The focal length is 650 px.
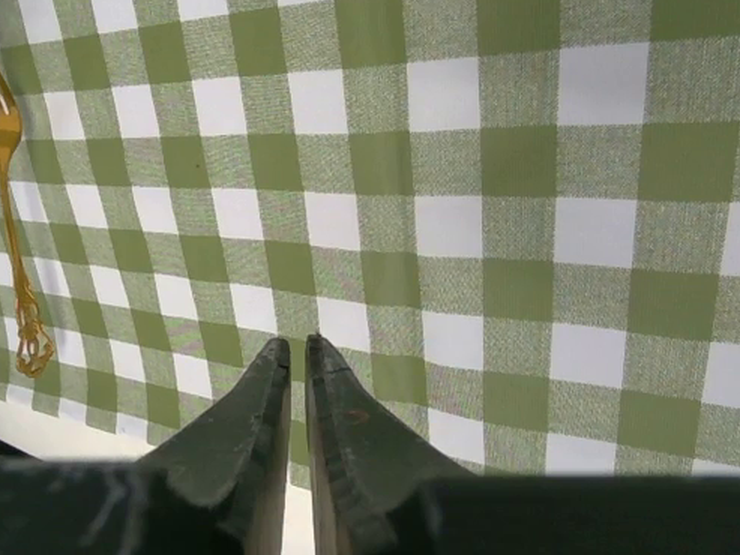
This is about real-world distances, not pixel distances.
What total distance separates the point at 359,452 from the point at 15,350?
421mm

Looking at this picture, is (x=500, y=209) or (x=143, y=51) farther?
(x=143, y=51)

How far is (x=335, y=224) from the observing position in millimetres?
268

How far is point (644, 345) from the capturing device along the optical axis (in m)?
0.23

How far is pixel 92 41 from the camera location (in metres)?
0.29

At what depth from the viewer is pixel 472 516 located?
0.03m

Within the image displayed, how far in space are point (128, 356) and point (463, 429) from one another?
203 millimetres

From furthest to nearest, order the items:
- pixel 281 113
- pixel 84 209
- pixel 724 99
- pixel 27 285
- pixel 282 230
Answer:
pixel 27 285 > pixel 84 209 > pixel 282 230 > pixel 281 113 > pixel 724 99

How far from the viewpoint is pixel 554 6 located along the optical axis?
0.659ft

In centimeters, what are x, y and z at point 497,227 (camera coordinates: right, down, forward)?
(4.5, -1.8, 23.9)

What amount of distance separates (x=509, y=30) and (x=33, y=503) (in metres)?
0.21

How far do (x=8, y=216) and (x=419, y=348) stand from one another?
0.839ft

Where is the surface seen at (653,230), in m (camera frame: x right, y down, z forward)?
(0.090, -0.015, 0.216)

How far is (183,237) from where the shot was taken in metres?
0.31

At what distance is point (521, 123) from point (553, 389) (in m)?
0.10

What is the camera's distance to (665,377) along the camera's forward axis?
23.5 cm

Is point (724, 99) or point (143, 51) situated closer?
point (724, 99)

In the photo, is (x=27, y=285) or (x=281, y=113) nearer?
(x=281, y=113)

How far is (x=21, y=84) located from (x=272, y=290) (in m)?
0.17

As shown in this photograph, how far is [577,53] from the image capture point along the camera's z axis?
8.03 inches

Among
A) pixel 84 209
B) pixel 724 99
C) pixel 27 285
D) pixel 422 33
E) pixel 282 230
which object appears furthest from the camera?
pixel 27 285

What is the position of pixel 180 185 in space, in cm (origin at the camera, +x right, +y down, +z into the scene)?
(-8.9, -4.3, 29.8)

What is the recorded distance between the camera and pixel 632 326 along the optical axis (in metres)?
0.23
